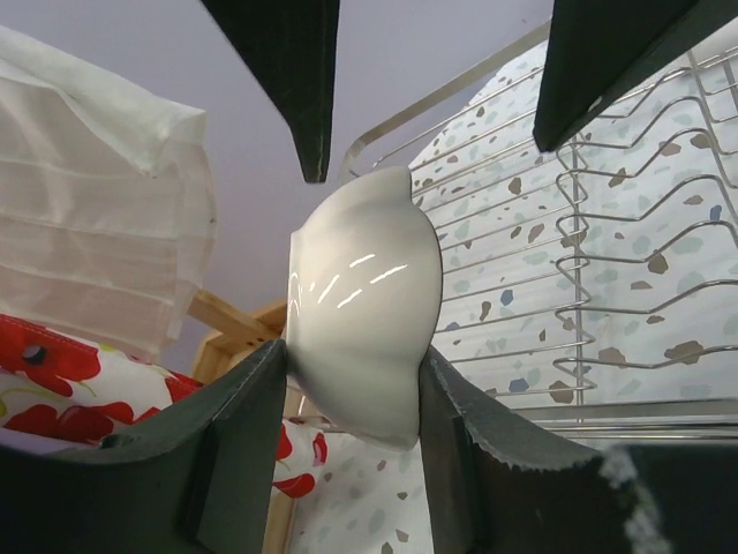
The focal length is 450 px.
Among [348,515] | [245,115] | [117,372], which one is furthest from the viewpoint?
[245,115]

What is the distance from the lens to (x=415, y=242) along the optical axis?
0.407ft

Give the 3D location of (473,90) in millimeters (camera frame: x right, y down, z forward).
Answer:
(131, -256, 604)

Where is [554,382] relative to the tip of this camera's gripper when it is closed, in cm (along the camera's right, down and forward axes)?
(13.2, 4.7, 16.5)

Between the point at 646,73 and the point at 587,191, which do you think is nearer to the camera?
the point at 646,73

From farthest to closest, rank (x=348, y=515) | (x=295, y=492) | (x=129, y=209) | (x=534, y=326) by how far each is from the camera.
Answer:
(x=348, y=515)
(x=534, y=326)
(x=129, y=209)
(x=295, y=492)

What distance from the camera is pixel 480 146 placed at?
1.726 feet

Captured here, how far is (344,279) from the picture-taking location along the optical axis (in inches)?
4.93

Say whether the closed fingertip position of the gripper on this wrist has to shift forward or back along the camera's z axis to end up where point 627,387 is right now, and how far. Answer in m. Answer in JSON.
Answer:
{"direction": "forward", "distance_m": 0.130}

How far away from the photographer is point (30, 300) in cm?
35.6

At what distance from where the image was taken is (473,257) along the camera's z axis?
43.4 cm

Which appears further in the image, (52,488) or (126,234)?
(126,234)

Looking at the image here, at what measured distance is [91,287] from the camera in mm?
358

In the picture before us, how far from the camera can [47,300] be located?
0.359 metres

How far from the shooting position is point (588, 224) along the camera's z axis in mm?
362

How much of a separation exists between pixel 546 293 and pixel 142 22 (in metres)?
0.497

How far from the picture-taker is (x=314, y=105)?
0.318ft

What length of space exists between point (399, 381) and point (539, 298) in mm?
265

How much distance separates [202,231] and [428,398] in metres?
0.310

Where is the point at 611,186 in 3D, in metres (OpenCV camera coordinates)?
(0.193, -0.077, 0.366)

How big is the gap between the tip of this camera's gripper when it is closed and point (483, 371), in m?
0.235

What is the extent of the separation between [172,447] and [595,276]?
33.2 cm

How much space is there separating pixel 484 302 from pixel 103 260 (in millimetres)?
312

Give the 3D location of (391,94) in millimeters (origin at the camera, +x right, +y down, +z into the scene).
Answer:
(20, -247, 592)

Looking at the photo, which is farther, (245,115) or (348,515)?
(245,115)

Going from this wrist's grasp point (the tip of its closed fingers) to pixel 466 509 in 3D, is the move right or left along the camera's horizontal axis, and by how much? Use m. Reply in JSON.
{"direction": "right", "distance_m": 0.023}

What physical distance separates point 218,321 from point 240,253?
132mm
